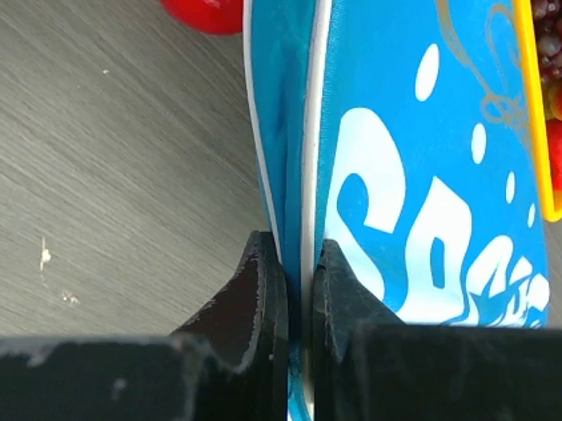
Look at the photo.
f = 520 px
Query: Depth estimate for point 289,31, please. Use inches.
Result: I'd say 4.8 in.
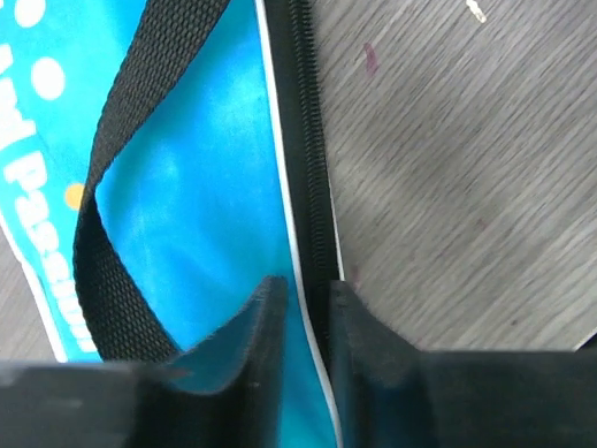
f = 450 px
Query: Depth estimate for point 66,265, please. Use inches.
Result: I'd say 5.8 in.
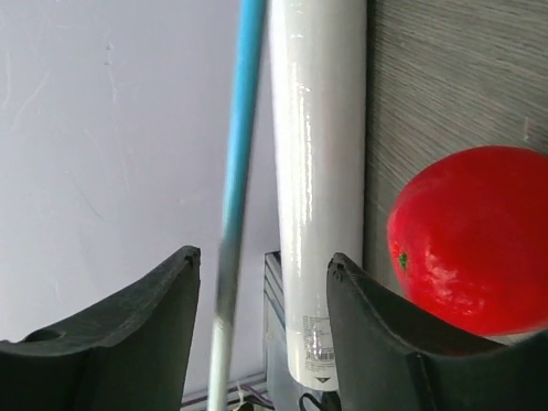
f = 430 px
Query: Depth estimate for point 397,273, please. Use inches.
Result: I'd say 7.3 in.
